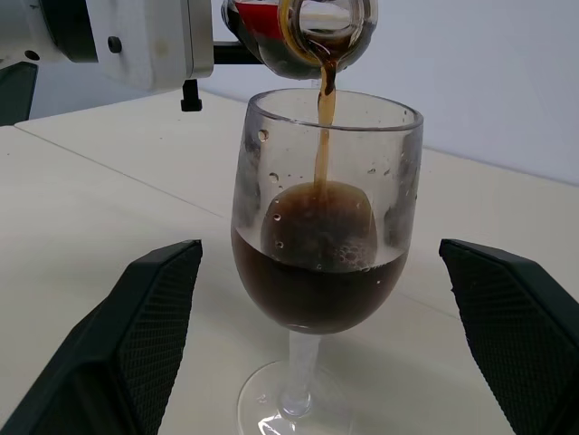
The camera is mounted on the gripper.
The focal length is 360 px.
Operator: What's the z-distance of the drink at 312,290 from the camera, in cm? A rough figure will do. Answer in a sentence.
Robot: By my estimate, the drink at 312,290 is 13cm from the camera.
Operator: between the surface at 521,271 and the surface at 188,225 which is further from camera
Answer in a sentence.
Robot: Between the surface at 521,271 and the surface at 188,225, the more distant from the lens is the surface at 188,225.
Operator: Camera distance of the surface at 197,258, in cm? A rough figure will do. Answer in a sentence.
Robot: The range from the camera to the surface at 197,258 is 10cm.
Operator: Quick one: depth of the surface at 254,247, in cm? A rough figure will do. Answer in a sentence.
Robot: The camera is separated from the surface at 254,247 by 14cm.
Operator: is the camera less than 20cm away from the surface at 481,294
(Y/N)
Robot: Y.
Operator: Estimate the camera's range to the surface at 502,357. [cm] A rough figure will do. Answer in a sentence.
Robot: The scene depth at the surface at 502,357 is 7cm.
Operator: distance from the surface at 254,247 to the drink at 312,290, in cm? A rough figure will do. Answer in a sentence.
Robot: The surface at 254,247 and the drink at 312,290 sit about 3cm from each other.
Operator: depth from camera for the surface at 458,284
[cm] A rough figure will do. Answer in a sentence.
Robot: Looking through the camera, the surface at 458,284 is about 9cm away.
